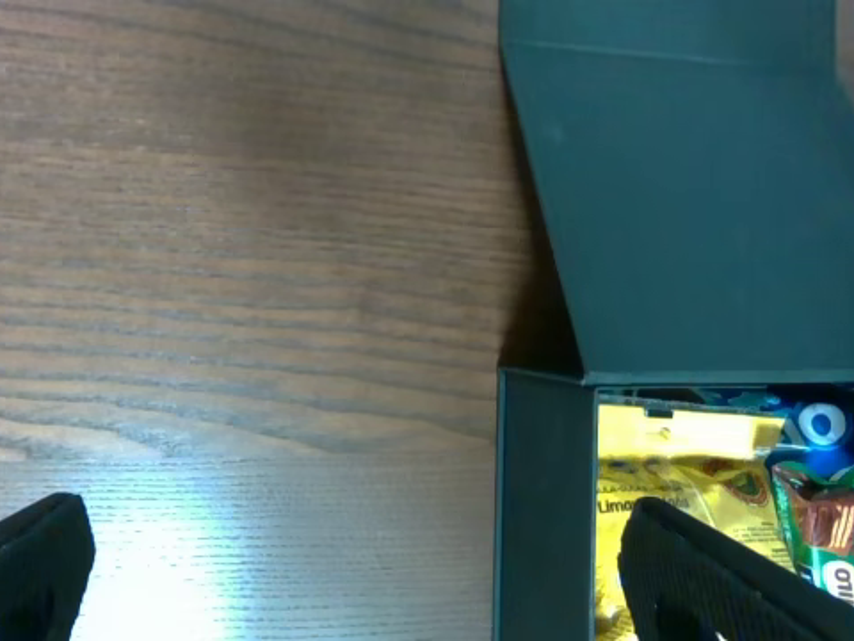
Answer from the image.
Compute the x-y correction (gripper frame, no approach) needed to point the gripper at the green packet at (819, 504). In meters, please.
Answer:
right 0.192 meters / down 0.098 meters
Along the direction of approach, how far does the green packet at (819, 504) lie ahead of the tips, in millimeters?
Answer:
106 millimeters
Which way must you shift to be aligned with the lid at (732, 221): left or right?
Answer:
right
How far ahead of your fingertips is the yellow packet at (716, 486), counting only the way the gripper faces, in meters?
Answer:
0.118 meters
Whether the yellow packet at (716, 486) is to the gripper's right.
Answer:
yes
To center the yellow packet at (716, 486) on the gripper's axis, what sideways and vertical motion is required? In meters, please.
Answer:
right 0.156 meters / down 0.098 meters
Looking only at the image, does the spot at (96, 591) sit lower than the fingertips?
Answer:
yes
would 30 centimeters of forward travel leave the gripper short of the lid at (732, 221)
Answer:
no
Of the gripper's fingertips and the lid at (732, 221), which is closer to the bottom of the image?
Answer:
the gripper's fingertips
